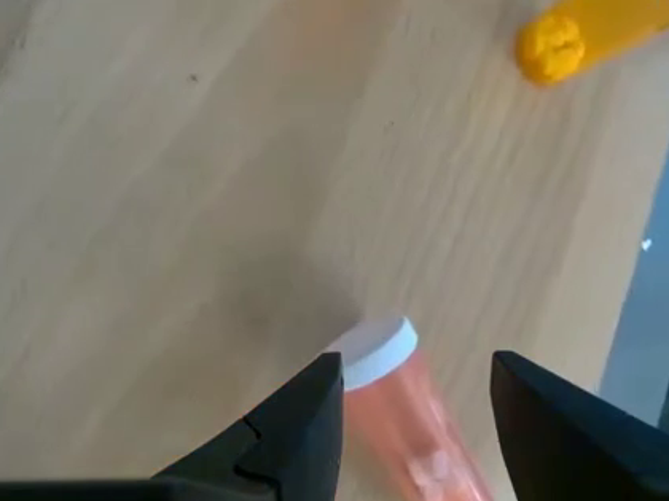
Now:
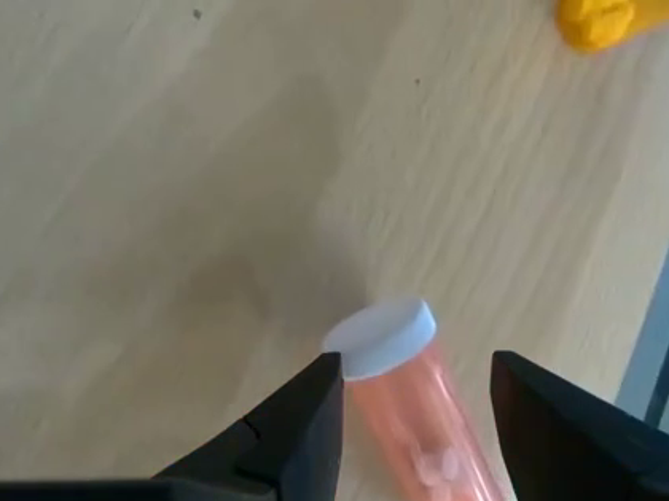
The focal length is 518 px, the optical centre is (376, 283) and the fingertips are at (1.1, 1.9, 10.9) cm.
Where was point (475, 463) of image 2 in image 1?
[462, 464]
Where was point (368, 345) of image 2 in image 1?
[359, 357]
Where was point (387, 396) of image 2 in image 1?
[377, 403]
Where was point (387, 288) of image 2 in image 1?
[373, 308]
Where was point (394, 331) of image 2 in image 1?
[380, 345]
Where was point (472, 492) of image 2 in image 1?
[461, 491]
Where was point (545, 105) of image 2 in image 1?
[510, 134]
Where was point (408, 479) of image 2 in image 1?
[402, 480]
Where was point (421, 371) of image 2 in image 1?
[407, 380]
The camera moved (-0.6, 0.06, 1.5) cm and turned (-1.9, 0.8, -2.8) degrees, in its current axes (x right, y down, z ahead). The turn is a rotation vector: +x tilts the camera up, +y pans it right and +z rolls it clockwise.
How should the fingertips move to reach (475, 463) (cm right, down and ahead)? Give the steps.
Match in image 1: (462, 464)
Lens distortion: small
Corrected for the turn = (462, 464) rotated by (1.9, -0.8, 2.8) degrees = (445, 448)
Shift in x = 445 - 475 = -30 px
Pixels from centre = 445 - 376 = 69 px
Depth = (focal length * move right - pixels from centre * move ahead) / shift = (518 * (-0.6) - 69 * 1.5) / (-30) = (-310.8 - 103.5) / (-30) = -414.3 / (-30) = 13.8 cm
Right of the camera = (x - centre x) * depth / focal length = (475 - 376) * 13.8 / 518 = 2.6 cm
Down from the camera = (y - centre y) * depth / focal length = (463 - 283) * 13.8 / 518 = 4.8 cm
From the fingertips = (right, down, depth) - fingertips = (2.6, 4.8, 13.8) - (1.1, 1.9, 10.9) = (1.5, 2.9, 2.9) cm
Between the fingers? no
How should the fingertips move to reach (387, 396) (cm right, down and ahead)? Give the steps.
Match in image 1: (377, 403)
Lens distortion: small
Corrected for the turn = (377, 403) rotated by (1.9, -0.8, 2.8) degrees = (364, 385)
Shift in x = 364 - 387 = -23 px
Pixels from centre = 364 - 376 = -12 px
Depth = (focal length * move right - pixels from centre * move ahead) / shift = (518 * (-0.6) - (-12) * 1.5) / (-23) = (-310.8 - (-18)) / (-23) = -292.8 / (-23) = 12.7 cm
Right of the camera = (x - centre x) * depth / focal length = (387 - 376) * 12.7 / 518 = 0.3 cm
Down from the camera = (y - centre y) * depth / focal length = (396 - 283) * 12.7 / 518 = 2.8 cm
From the fingertips = (right, down, depth) - fingertips = (0.3, 2.8, 12.7) - (1.1, 1.9, 10.9) = (-0.8, 0.9, 1.8) cm
Between the fingers? maybe
